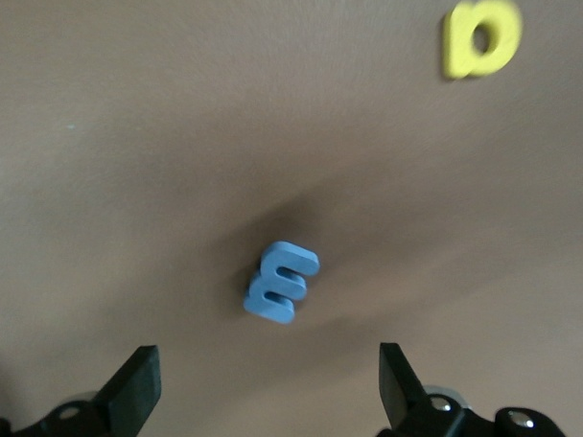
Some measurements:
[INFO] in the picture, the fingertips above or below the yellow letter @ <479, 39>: below
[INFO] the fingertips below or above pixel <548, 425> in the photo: above
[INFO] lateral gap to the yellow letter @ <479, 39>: right: 0.08 m
